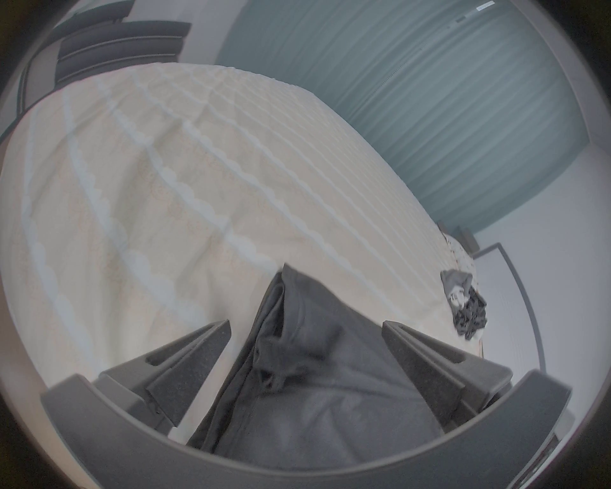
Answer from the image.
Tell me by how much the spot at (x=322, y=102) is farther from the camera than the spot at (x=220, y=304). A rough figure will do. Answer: 783 mm
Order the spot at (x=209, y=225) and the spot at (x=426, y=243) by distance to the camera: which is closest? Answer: The spot at (x=209, y=225)
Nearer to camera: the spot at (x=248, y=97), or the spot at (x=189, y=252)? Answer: The spot at (x=189, y=252)
